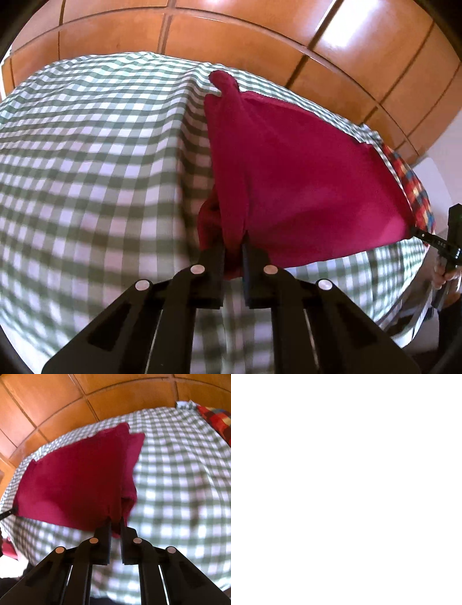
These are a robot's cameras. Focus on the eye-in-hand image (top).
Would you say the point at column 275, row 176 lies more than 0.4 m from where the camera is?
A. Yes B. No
B.
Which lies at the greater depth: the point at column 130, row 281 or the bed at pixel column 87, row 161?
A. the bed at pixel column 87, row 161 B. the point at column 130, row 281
A.
